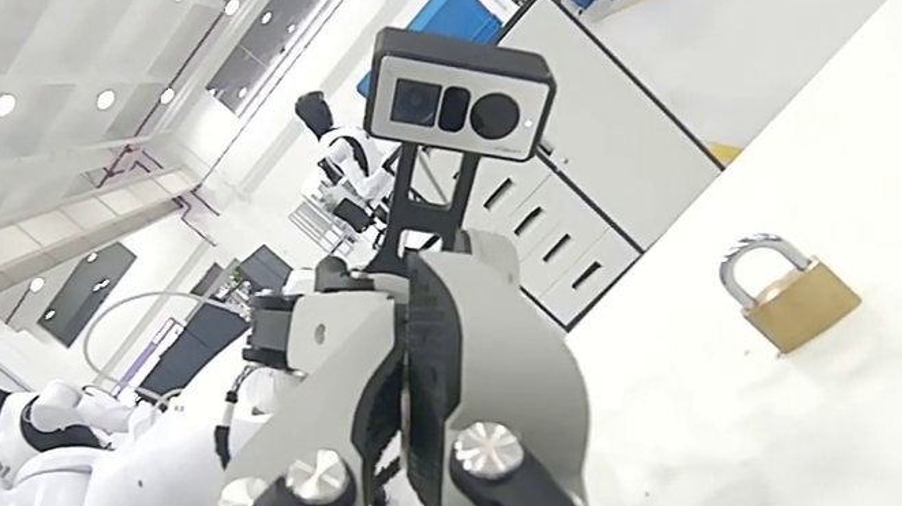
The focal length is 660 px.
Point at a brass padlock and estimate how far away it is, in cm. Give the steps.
Location: (807, 298)
Endpoints: (749, 322), (813, 258)
Apparent span = √((813 − 749)² + (322 − 258)²) = 91 px
Real span ≈ 4.2 cm
Distance from the camera = focal length × real span ÷ apparent span = 660 × 4.2 ÷ 91 = 30.5 cm
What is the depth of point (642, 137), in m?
2.007
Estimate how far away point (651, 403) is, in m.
0.407
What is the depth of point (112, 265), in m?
5.578
